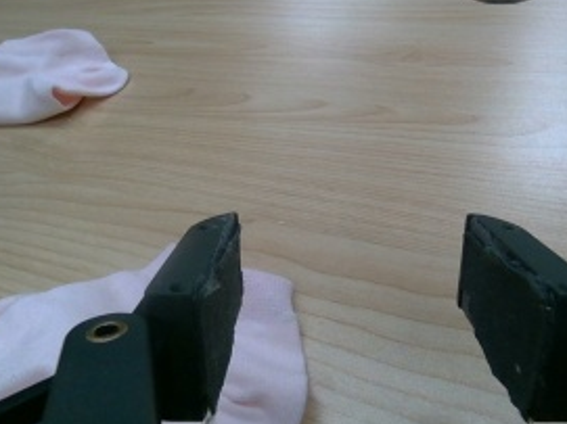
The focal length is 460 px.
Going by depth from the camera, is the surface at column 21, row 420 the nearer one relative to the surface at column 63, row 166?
Yep

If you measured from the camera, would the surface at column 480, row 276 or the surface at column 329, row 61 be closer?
The surface at column 480, row 276

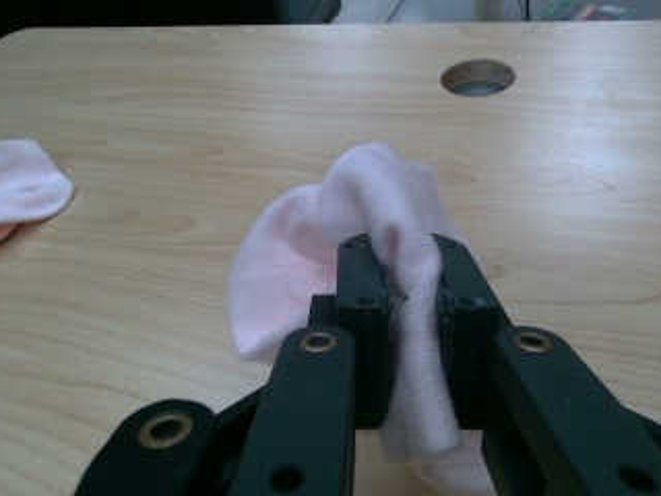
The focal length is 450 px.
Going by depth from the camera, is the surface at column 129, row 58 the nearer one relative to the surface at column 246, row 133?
Nope

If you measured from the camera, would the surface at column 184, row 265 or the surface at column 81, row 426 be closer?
The surface at column 81, row 426

